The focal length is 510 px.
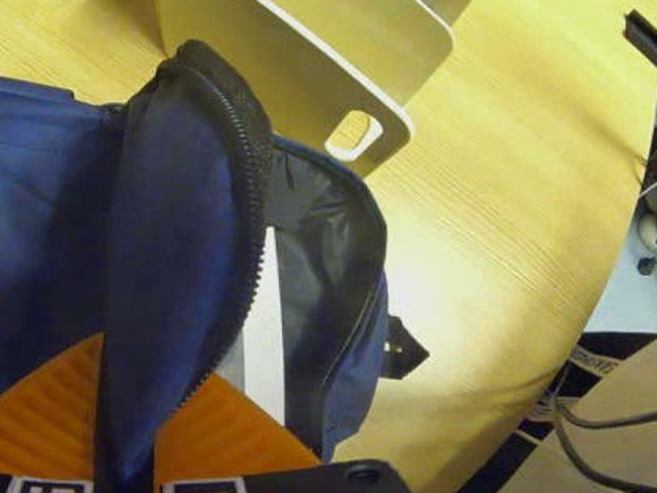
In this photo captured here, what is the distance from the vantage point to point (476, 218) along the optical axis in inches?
17.97

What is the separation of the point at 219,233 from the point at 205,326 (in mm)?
24

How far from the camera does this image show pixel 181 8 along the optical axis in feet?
1.008

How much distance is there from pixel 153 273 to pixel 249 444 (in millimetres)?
51

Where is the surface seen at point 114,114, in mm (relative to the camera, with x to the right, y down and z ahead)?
(-132, -93, 282)

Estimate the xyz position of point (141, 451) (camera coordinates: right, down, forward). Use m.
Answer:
(-0.032, 0.049, 0.091)

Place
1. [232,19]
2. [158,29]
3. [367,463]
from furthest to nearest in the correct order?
[158,29] → [232,19] → [367,463]

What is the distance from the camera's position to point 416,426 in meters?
0.421

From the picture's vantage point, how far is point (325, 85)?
306 millimetres

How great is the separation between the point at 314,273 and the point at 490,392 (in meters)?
0.244

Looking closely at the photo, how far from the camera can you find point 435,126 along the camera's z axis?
1.497 feet

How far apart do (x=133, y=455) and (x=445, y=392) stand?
38.6cm

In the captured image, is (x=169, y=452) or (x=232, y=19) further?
(x=232, y=19)

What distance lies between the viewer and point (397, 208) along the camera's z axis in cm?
43.5

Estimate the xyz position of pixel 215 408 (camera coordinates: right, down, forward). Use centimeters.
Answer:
(-2.3, 4.4, 11.2)

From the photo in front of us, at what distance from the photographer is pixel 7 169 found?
25.7cm

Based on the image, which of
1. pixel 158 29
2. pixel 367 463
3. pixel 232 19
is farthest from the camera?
pixel 158 29

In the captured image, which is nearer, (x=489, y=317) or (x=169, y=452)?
(x=169, y=452)

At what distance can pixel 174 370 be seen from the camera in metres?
0.106

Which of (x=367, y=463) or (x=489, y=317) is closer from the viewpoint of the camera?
(x=367, y=463)

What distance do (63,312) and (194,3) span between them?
245mm

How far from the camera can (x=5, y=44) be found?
0.350 metres

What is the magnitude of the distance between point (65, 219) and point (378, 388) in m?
0.292
